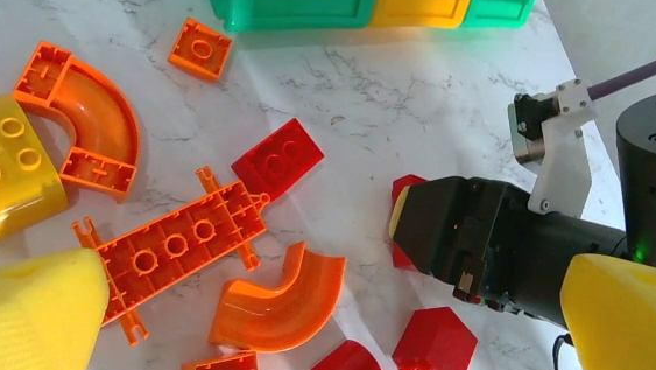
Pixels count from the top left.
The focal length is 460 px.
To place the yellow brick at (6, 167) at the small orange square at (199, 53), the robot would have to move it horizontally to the right in the image.
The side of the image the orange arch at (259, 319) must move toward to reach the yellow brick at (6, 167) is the left.
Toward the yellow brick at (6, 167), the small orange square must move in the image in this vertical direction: down.
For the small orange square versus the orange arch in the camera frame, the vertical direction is up.
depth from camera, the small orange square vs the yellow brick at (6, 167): farther
